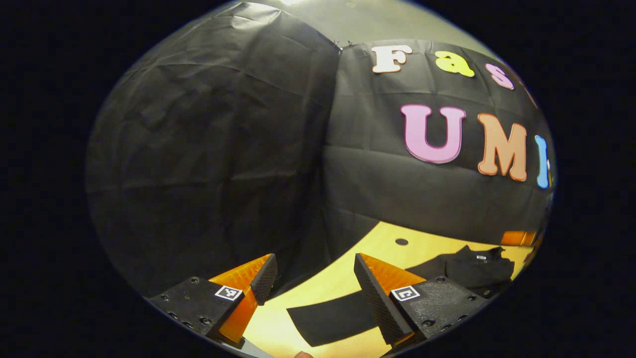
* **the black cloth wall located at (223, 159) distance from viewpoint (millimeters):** 430
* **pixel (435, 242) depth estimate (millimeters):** 446
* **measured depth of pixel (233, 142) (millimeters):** 446
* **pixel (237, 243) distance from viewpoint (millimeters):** 502
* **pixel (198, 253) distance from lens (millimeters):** 376
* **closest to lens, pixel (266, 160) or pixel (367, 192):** pixel (266, 160)
